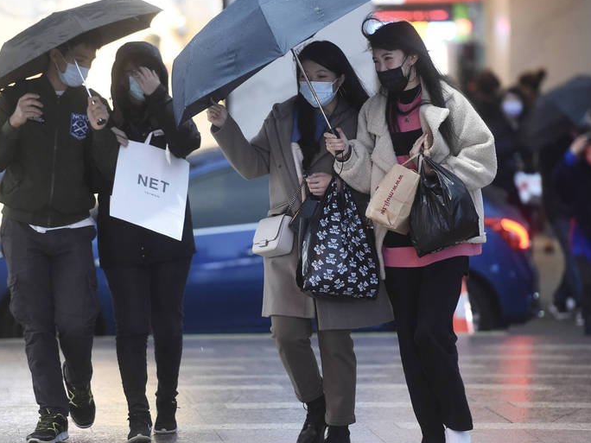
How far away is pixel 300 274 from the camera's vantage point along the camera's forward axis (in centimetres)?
1053

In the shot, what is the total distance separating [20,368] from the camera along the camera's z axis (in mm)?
16379

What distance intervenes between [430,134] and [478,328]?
384 inches

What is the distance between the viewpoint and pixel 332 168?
10.7 m

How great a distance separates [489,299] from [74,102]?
27.3ft

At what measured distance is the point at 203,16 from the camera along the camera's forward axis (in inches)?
970

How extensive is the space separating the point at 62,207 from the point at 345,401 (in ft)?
5.82

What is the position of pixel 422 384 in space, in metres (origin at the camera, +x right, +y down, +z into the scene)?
(0.52, 0.67, 10.49)

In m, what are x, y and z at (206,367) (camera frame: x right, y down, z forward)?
(-0.58, 0.95, 16.60)

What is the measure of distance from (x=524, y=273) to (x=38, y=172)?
8.38 m

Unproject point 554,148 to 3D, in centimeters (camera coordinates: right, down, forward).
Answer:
(239, -68, 2353)

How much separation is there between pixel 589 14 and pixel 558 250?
8.84 metres

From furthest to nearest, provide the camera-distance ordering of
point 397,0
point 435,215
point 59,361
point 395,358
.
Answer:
1. point 397,0
2. point 395,358
3. point 59,361
4. point 435,215

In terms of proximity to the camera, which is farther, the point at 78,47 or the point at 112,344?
the point at 112,344

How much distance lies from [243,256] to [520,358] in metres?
2.31

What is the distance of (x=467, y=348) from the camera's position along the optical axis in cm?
1818

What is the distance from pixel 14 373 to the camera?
52.4 ft

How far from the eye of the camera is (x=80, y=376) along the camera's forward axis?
11.8m

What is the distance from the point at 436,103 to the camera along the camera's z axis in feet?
33.6

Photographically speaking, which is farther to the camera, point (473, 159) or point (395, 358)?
point (395, 358)

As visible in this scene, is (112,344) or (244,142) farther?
(112,344)

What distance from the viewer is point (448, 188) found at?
992cm

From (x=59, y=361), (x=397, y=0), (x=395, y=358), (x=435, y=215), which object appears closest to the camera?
(x=435, y=215)
